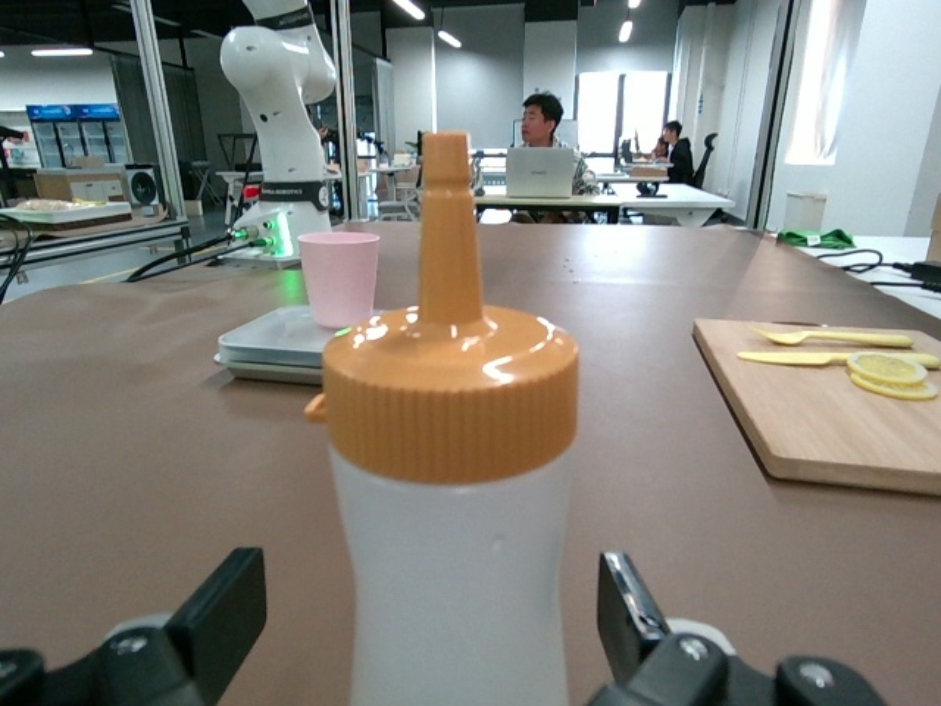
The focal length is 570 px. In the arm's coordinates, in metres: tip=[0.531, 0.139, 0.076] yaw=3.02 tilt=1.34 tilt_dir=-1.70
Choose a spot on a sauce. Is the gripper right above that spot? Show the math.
Sauce: at (449, 487)
Spot straight below the gripper: below the image
Offset right in the image ≈ 0.007 m
Offset up in the image ≈ -0.061 m, after correcting for the viewing angle (in raw pixels, the point is above the landing spot)
Image right, in the arm's axes = (cos(yaw), sin(yaw)) = (cos(3.02), sin(3.02)) = (-0.993, 0.121)
Image up, in the arm's axes = (-sin(yaw), cos(yaw)) = (-0.121, -0.993)
Move = offset right × image right + offset up × image up = 0.007 × (-0.993, 0.121) + (-0.061) × (-0.121, -0.993) = (0.000, 0.061) m
New position = tip + move = (0.531, 0.139) + (0.000, 0.061) = (0.531, 0.200) m
Length of the move = √(0.000² + 0.061²) = 0.061 m
Lined up (within 0.02 m)? 0.061 ≥ 0.02, so no
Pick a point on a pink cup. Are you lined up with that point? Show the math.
Pink cup: at (340, 278)
Spot straight below the gripper: below the image
Offset right in the image ≈ -0.105 m
Offset up in the image ≈ 0.380 m
Image right, in the arm's axes = (cos(yaw), sin(yaw)) = (cos(3.02), sin(3.02)) = (-0.993, 0.121)
Image up, in the arm's axes = (-sin(yaw), cos(yaw)) = (-0.121, -0.993)
Move = offset right × image right + offset up × image up = -0.105 × (-0.993, 0.121) + 0.380 × (-0.121, -0.993) = (0.058, -0.390) m
New position = tip + move = (0.531, 0.139) + (0.058, -0.390) = (0.589, -0.251) m
Length of the move = √(0.058² + (-0.390)²) = 0.394 m
Lined up (within 0.02 m)? 0.394 ≥ 0.02, so no
